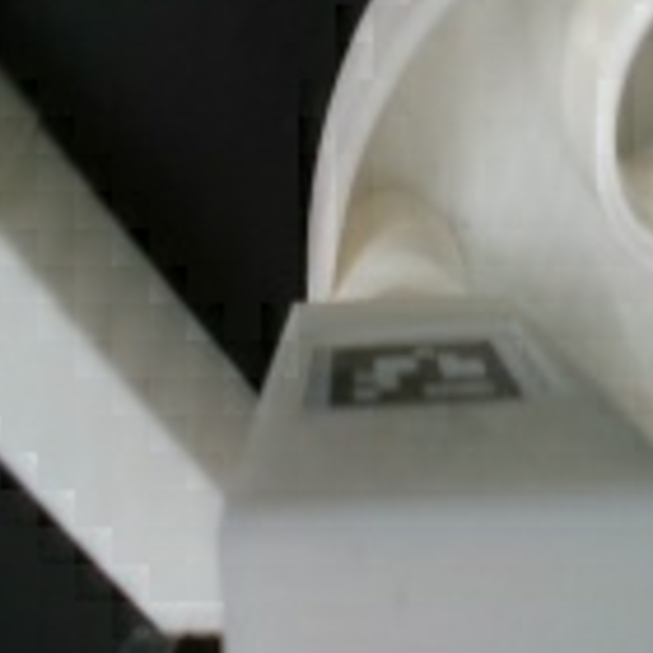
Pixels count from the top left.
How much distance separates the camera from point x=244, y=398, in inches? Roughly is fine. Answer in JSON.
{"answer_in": 6}

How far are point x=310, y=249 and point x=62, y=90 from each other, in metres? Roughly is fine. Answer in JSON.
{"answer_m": 0.05}

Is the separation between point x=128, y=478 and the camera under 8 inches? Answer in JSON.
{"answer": true}

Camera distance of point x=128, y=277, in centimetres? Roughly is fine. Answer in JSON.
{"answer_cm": 15}

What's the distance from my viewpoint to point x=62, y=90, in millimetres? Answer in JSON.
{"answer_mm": 152}

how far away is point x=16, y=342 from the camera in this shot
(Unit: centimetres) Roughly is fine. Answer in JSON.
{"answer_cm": 14}

